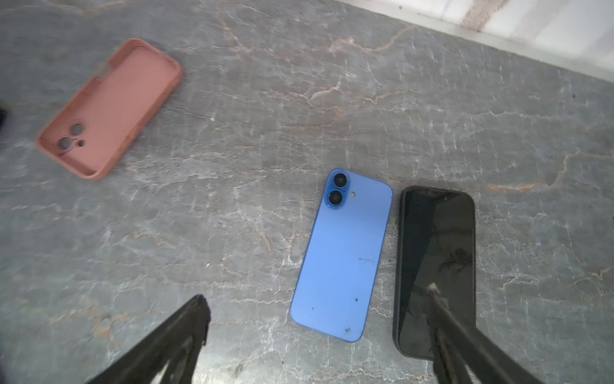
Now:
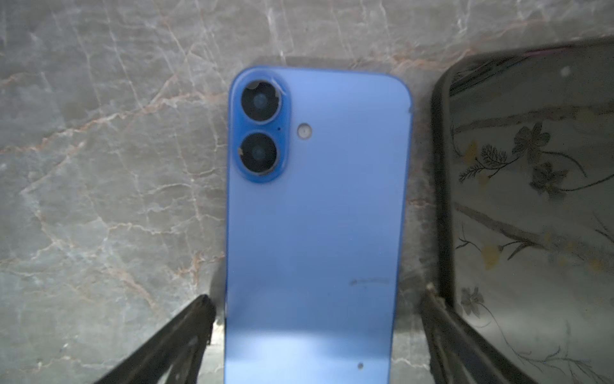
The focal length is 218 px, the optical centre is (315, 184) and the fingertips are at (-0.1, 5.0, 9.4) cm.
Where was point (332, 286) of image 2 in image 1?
[351, 257]
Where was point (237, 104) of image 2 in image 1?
[331, 179]
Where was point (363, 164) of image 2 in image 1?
[371, 212]
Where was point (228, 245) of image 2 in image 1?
[314, 229]
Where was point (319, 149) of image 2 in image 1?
[357, 202]
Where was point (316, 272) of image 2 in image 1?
[346, 250]
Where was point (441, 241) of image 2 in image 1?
[398, 253]
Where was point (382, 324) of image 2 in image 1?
[368, 281]
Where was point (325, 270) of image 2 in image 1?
[349, 250]
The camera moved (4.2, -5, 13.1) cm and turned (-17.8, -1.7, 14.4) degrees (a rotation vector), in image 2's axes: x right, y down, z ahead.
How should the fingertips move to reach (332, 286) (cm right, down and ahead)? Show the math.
Match in image 1: (351, 257)
Lens distortion: small
Corrected for the turn = (351, 257) rotated by (17.8, 1.7, -14.4) degrees = (364, 176)
Disparity in y = 176 - 286 = -110 px
Pixels from centre = 176 - 184 = -8 px
Depth = (focal length · move down - pixels from centre · move ahead) / disparity = (218 · (-5) - (-8) · 13.1) / (-110) = (-1090 - (-104.8)) / (-110) = -985.2 / (-110) = 9.0 cm
Right of the camera ≈ 0.7 cm
Down from the camera ≈ 3.9 cm
From the fingertips = (right, down, depth) - fingertips = (0.7, 3.9, 9.0) - (-0.1, 5.0, 9.4) = (0.8, -1.1, -0.4) cm
Would the fingertips close on that exact spot? maybe
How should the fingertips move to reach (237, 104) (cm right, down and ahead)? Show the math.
Match in image 1: (331, 179)
Lens distortion: small
Corrected for the turn = (331, 179) rotated by (17.8, 1.7, -14.4) degrees = (328, 104)
Disparity in x = 328 - 237 = 91 px
Pixels from centre = 328 - 315 = 13 px
Depth = (focal length · move right - pixels from centre · move ahead) / disparity = (218 · 4.2 - 13 · 13.1) / 91 = (915.6 - 170.3) / 91 = 745.3 / 91 = 8.2 cm
Right of the camera ≈ -3.0 cm
Down from the camera ≈ -2.8 cm
From the fingertips = (right, down, depth) - fingertips = (-3.0, -2.8, 8.2) - (-0.1, 5.0, 9.4) = (-2.9, -7.8, -1.2) cm
Would the fingertips close on that exact spot? no
